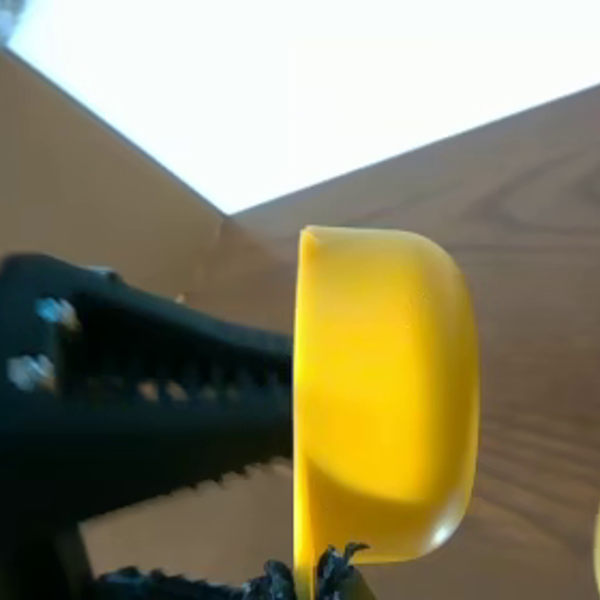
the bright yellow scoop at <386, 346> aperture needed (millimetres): 28
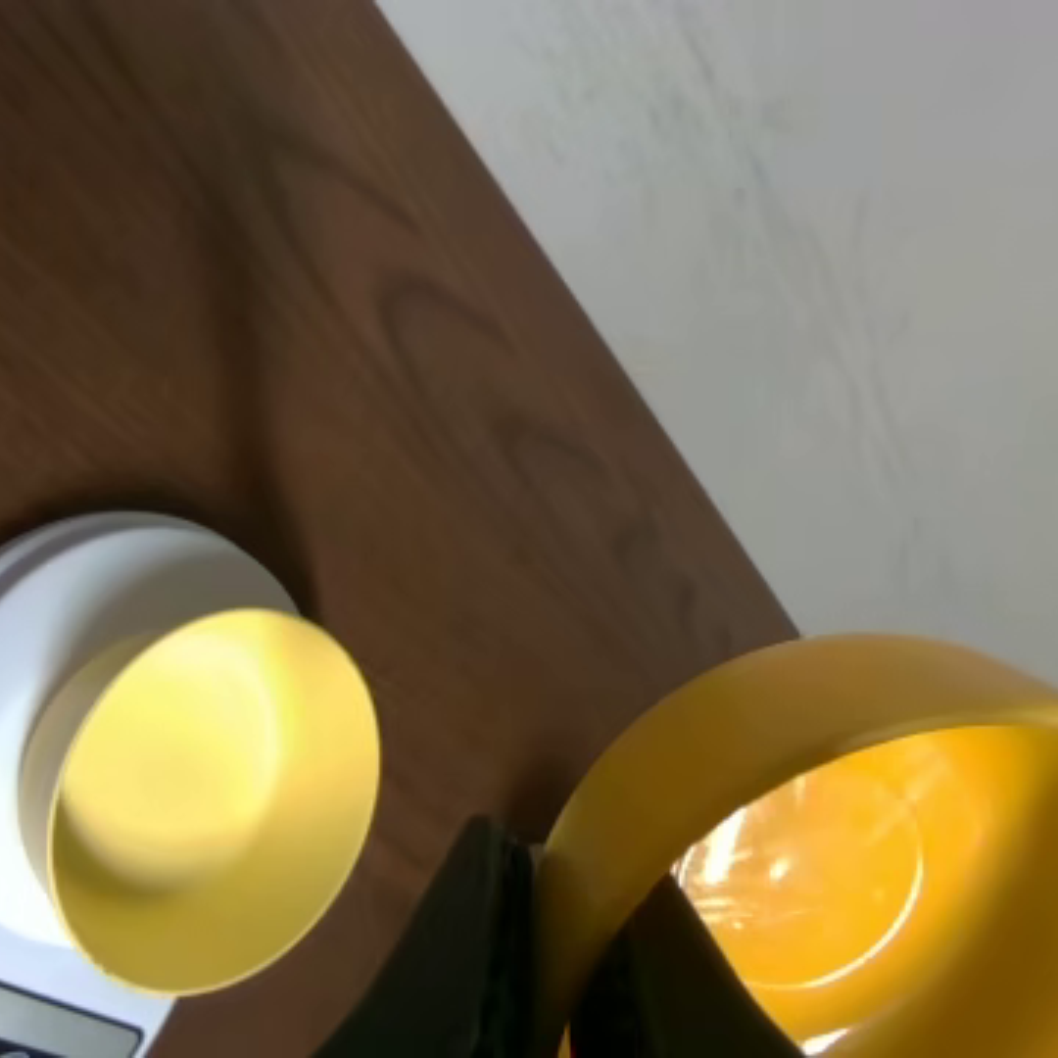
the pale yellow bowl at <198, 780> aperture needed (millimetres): 117
